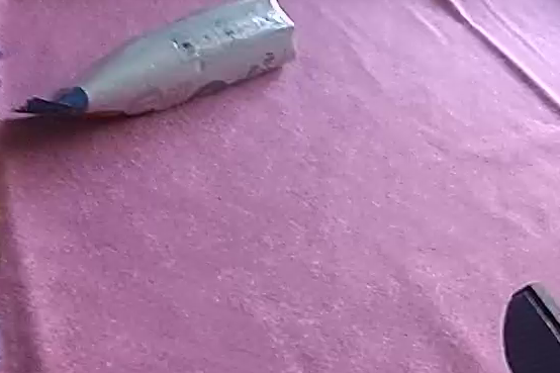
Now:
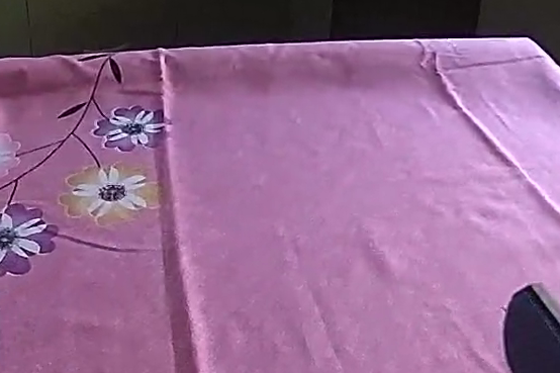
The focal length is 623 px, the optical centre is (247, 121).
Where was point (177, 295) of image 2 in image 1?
out of view
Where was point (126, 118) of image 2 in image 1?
out of view
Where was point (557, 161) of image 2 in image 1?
out of view
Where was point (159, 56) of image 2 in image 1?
out of view
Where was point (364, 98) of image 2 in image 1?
[325, 1]
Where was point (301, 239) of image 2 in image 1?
[306, 325]
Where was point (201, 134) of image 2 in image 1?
[59, 79]
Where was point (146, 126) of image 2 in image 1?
out of view
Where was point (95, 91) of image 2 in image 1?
out of view
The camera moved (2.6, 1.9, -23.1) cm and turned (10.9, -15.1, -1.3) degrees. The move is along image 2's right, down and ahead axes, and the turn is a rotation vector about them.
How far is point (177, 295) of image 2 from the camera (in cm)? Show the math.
Match in image 1: out of view, so can't triangulate
Depth ≈ 33.9 cm
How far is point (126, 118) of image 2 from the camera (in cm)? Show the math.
Match in image 1: out of view, so can't triangulate
Depth ≈ 51.0 cm
